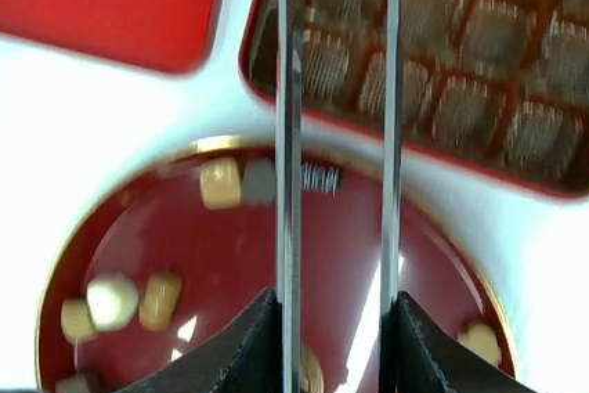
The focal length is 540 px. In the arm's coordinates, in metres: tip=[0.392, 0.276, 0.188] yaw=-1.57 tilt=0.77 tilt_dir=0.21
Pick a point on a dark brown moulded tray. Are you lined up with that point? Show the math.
Dark brown moulded tray: at (544, 11)
Where the gripper would land if lowered vertically: (397, 232)
Offset right in the picture ≈ 0.073 m
Offset up in the picture ≈ 0.117 m
Picture right, in the arm's axes = (cos(yaw), sin(yaw)) = (cos(-1.57), sin(-1.57)) = (0.001, -1.000)
Picture up, in the arm's axes = (-sin(yaw), cos(yaw)) = (1.000, 0.001)
Move = offset right × picture right + offset up × picture up = 0.073 × (0.001, -1.000) + 0.117 × (1.000, 0.001) = (0.117, -0.073) m
New position = tip + move = (0.392, 0.276) + (0.117, -0.073) = (0.509, 0.203) m
Distance to move = √(0.117² + (-0.073)²) = 0.138 m
Lined up (within 0.02 m)? 0.138 ≥ 0.02, so no
